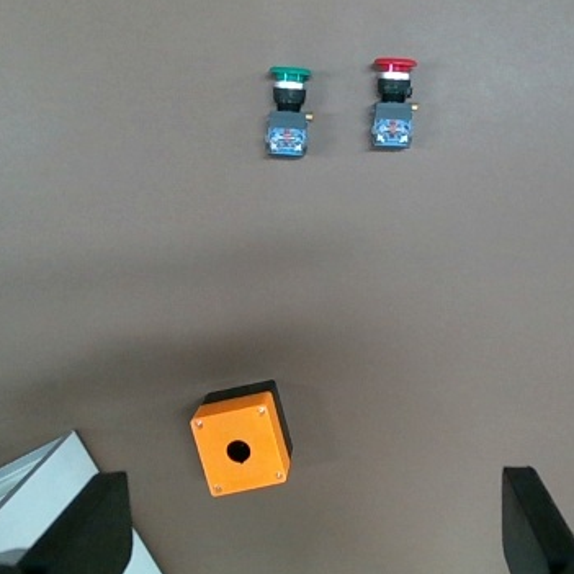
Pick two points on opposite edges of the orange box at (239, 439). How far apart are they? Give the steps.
Real span ≈ 8.3 cm
Opposite edges: (197, 449), (287, 429)
Span in pixels = sqrt((287 - 197)^2 + (449 - 429)^2) = 92 px
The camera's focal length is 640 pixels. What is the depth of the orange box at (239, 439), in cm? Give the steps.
Distance from the camera = focal length * real span / span in pixels = 640 * 8.3 / 92 = 57.7 cm
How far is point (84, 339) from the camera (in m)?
0.623
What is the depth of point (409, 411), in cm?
63.4
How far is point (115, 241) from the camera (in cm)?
60.7
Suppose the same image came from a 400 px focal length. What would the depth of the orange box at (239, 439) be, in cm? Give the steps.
Distance from the camera = focal length * real span / span in pixels = 400 * 8.3 / 92 = 36.1 cm
